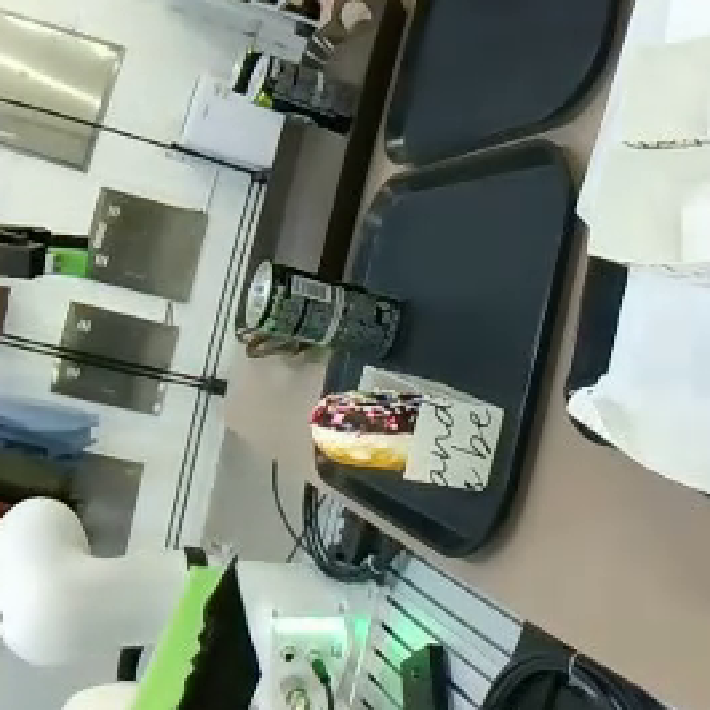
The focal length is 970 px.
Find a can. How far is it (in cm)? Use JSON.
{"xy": [292, 305], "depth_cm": 69.4}
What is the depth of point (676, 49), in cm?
42.1
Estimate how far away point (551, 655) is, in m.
0.69
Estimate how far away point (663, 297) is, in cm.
45.0
